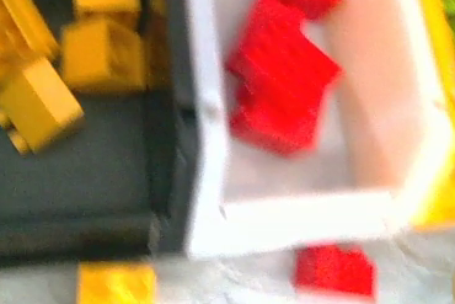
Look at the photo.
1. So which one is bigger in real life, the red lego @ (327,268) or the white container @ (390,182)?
The white container.
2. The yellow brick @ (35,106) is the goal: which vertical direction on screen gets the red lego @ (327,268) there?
Up.
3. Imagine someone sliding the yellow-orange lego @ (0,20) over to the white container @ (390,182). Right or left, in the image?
Right.
